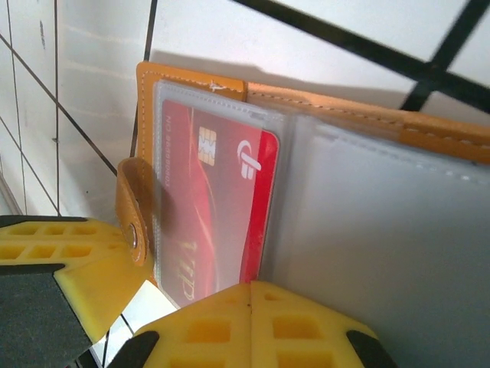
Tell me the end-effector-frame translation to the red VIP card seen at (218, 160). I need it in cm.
1.0 to the left, 3.8 up and 1.8 forward
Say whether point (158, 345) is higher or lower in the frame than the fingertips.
lower
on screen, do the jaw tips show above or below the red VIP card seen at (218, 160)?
below
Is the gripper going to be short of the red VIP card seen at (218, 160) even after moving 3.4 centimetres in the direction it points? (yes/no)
no
